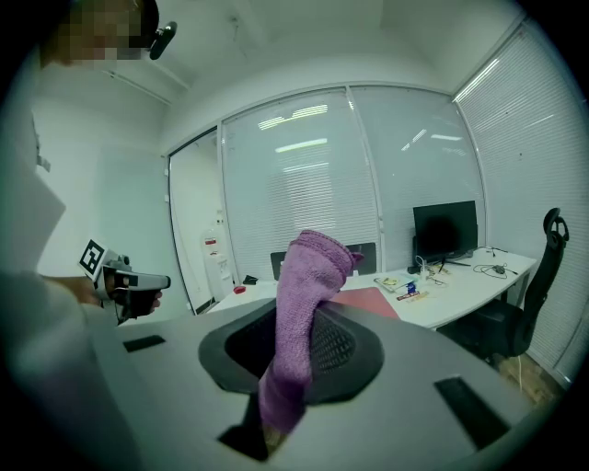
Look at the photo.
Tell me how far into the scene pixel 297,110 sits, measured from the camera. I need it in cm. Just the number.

96.3

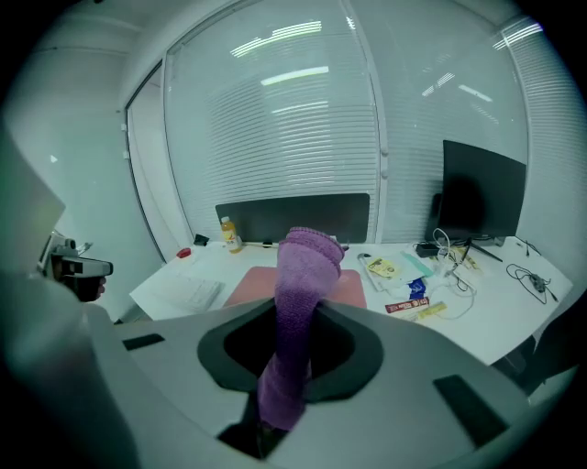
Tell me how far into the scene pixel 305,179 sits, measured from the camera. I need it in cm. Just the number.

59.2

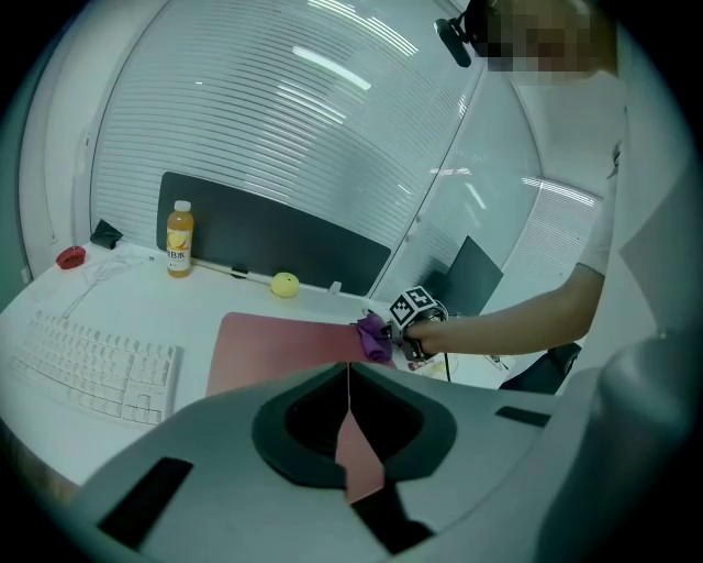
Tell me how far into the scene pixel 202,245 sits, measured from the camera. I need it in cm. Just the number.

39.5

